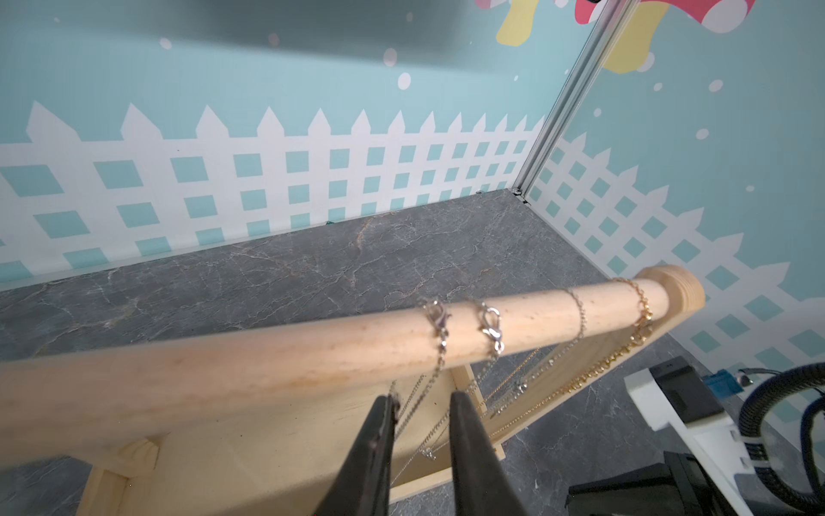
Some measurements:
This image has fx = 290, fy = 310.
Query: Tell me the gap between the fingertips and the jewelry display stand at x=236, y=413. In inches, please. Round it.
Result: approx. 2 inches
